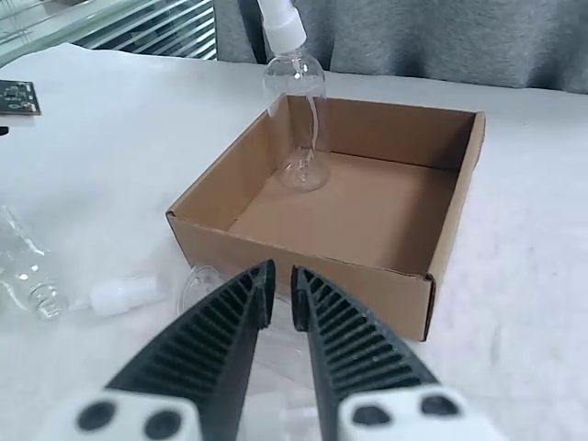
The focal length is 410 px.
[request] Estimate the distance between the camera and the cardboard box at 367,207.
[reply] 0.322 m.
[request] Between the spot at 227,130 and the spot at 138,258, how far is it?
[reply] 0.191 m.
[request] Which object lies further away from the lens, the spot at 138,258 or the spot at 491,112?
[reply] The spot at 491,112.
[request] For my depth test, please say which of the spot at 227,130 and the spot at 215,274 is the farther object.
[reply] The spot at 227,130.
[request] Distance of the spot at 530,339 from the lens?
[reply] 0.231 m.
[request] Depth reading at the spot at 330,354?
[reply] 0.096 m.
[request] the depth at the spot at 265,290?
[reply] 0.129 m.
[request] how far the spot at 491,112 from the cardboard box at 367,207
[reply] 0.192 m.
